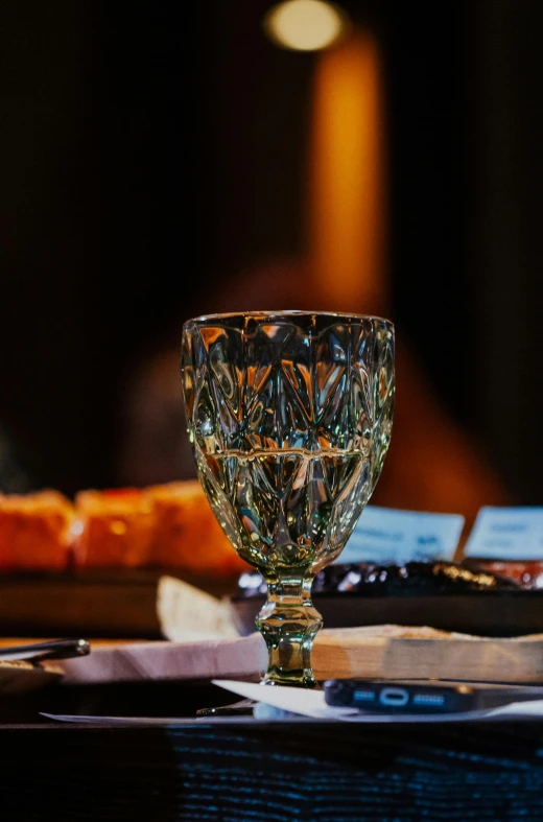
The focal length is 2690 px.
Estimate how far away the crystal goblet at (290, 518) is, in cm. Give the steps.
Opposite edges: (292, 310), (292, 686)
Real size ≈ 16.7 cm
Size in the image = 686 − 310 = 376 px
Distance from the camera = focal length × real size ÷ size in the image = 2690 × 16.7 ÷ 376 = 119.5 cm
